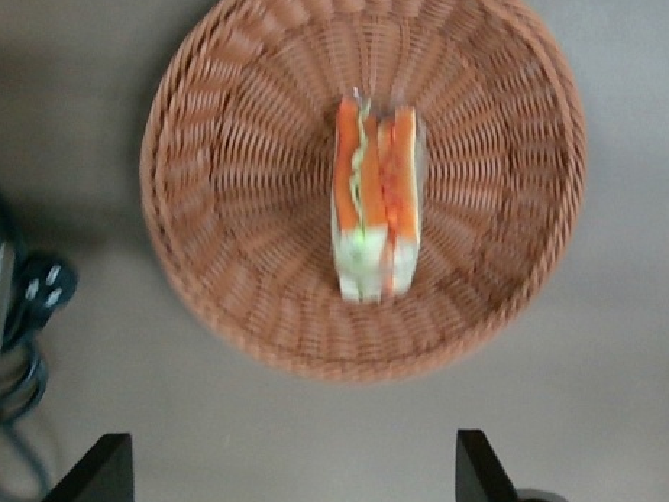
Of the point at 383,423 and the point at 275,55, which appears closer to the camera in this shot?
the point at 275,55

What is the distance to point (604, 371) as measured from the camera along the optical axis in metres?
0.505

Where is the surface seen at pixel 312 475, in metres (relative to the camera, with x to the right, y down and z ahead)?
(-0.019, 0.197, 0.507)

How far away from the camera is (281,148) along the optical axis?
385 mm

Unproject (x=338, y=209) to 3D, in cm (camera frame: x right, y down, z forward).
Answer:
(0.2, -2.3, 31.0)

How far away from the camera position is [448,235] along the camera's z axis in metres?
0.422

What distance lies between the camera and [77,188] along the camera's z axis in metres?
0.393

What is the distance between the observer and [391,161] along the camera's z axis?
32.7 centimetres

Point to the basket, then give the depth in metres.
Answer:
(209, 126), 0.374 metres

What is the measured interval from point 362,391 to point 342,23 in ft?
0.964

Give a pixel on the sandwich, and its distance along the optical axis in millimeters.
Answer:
(378, 198), 307 millimeters

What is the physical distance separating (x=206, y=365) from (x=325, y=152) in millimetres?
196

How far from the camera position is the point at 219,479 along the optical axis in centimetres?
49.6

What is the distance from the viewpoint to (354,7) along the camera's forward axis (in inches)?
13.73

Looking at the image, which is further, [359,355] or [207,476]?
[207,476]

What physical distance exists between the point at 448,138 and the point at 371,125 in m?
0.070

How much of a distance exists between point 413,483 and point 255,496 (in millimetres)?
143

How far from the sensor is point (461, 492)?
0.474 feet

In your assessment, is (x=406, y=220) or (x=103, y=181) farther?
(x=103, y=181)
